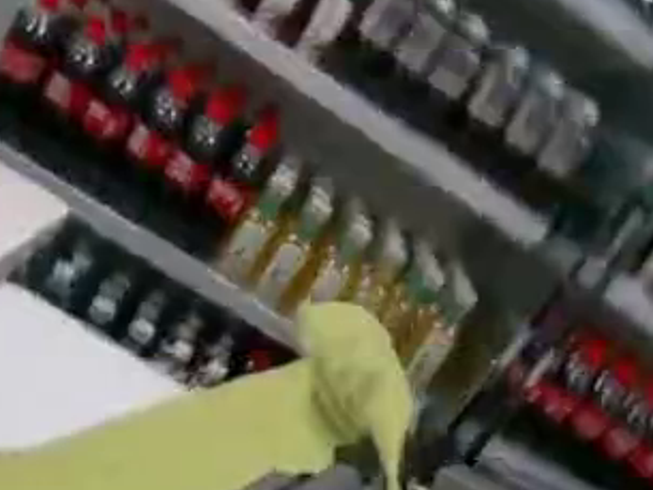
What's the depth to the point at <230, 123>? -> 1.133 m
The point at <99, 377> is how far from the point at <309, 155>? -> 0.866 m
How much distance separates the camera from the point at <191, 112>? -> 1.127 m
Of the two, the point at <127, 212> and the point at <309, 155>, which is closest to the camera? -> the point at <127, 212>
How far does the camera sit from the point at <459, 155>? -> 1.176 m
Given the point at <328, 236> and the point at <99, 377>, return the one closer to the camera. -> the point at <99, 377>
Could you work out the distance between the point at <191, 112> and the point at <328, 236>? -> 0.297 m
